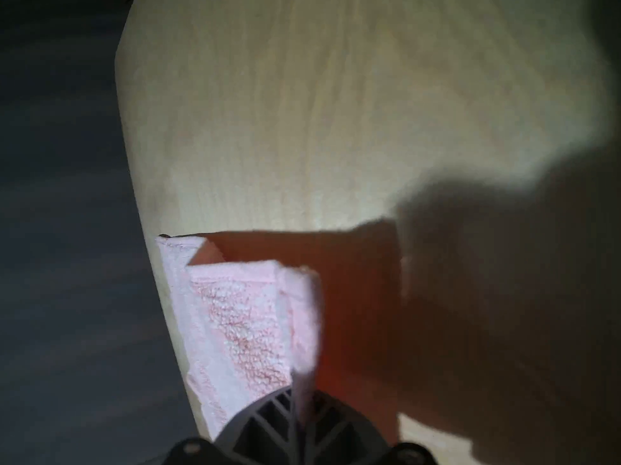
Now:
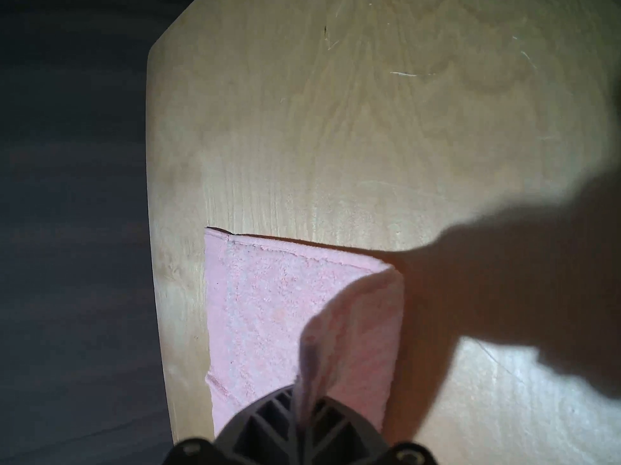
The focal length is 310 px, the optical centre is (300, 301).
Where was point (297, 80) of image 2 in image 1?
[258, 36]
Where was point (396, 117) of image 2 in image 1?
[454, 49]
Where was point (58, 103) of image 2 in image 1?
[49, 138]
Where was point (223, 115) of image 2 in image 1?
[183, 118]
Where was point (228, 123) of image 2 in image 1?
[189, 128]
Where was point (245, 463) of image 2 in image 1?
on the gripper
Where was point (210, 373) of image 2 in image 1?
hidden
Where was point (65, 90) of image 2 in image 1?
[54, 122]
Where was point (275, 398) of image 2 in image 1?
on the gripper
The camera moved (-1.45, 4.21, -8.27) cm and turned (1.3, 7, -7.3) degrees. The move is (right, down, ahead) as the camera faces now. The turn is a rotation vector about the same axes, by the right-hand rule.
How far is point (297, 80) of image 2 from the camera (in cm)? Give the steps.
Match in image 1: (258, 36)
Lens distortion: too large to triangulate
Depth ≈ 19.1 cm
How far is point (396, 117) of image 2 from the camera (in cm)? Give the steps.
Match in image 1: (454, 49)
Lens distortion: too large to triangulate
Depth ≈ 14.5 cm
